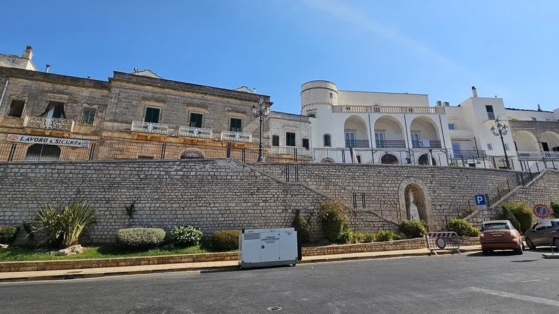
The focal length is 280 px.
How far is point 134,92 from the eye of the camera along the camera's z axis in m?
23.6

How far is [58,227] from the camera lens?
12975 millimetres

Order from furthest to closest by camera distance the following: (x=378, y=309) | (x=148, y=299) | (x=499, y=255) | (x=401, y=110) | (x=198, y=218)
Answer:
(x=401, y=110) > (x=198, y=218) > (x=499, y=255) > (x=148, y=299) > (x=378, y=309)

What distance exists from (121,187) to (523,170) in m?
30.5

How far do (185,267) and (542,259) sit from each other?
12520 millimetres

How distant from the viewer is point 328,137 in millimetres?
27139

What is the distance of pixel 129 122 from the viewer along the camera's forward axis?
22701 millimetres

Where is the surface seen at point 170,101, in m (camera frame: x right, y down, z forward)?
(-8.76, -4.45, 24.06)

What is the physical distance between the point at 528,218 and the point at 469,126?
1760 centimetres

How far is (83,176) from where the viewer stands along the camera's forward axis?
15.2m

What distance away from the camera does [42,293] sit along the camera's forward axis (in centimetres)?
741

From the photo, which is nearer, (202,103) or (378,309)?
(378,309)

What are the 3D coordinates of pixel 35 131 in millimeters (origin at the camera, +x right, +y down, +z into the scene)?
(-16548, -1677, 20789)

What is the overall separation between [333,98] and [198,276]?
2585 cm

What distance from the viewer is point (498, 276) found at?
6382 mm

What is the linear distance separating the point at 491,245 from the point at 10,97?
101ft

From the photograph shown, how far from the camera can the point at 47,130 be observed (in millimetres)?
20937

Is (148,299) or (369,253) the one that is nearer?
(148,299)

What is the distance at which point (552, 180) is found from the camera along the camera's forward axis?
62.8ft

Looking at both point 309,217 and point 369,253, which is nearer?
point 369,253

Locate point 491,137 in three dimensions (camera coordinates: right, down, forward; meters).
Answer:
(22.89, -2.07, 28.46)

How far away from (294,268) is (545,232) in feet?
36.8

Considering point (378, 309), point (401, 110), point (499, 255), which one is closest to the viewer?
point (378, 309)
